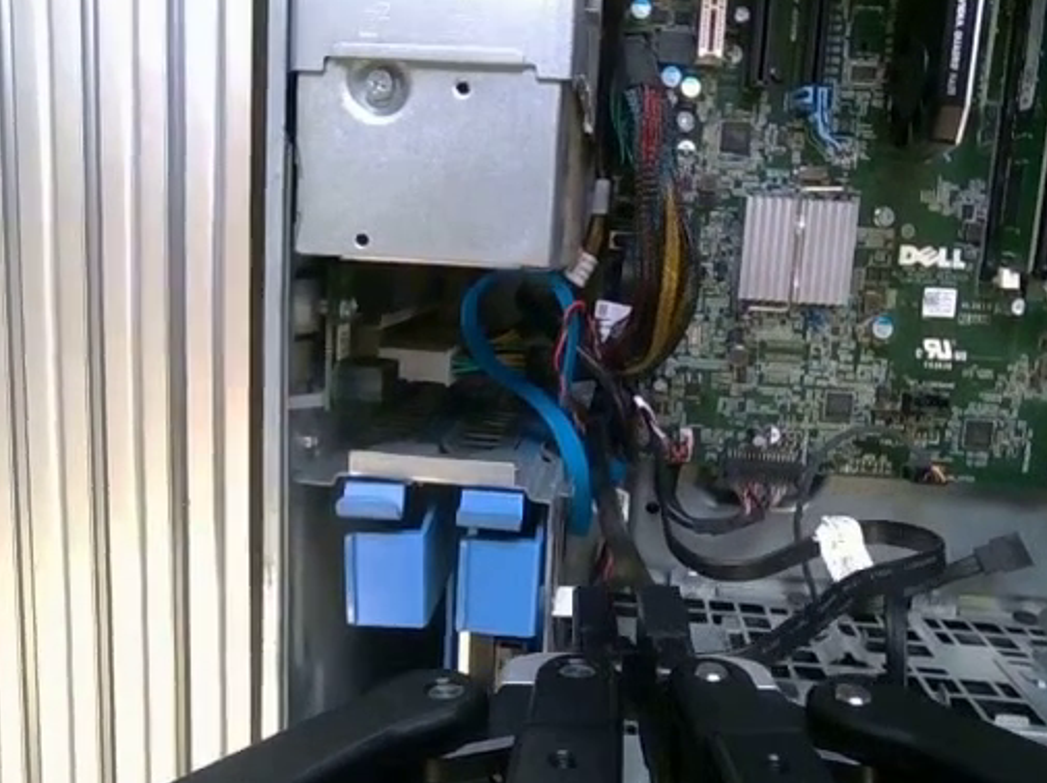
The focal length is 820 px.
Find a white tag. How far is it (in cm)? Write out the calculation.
Position in the image: (838, 535)
Opposite edges: (832, 516), (851, 571)
Apparent span = √((851 − 832)² + (571 − 516)²) = 58 px
Real span ≈ 1.7 cm
Distance = focal length × real span ÷ apparent span = 820 × 1.7 ÷ 58 = 24.0 cm
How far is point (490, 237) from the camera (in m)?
0.193
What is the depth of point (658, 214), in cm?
25.2
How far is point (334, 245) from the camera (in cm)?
19.6
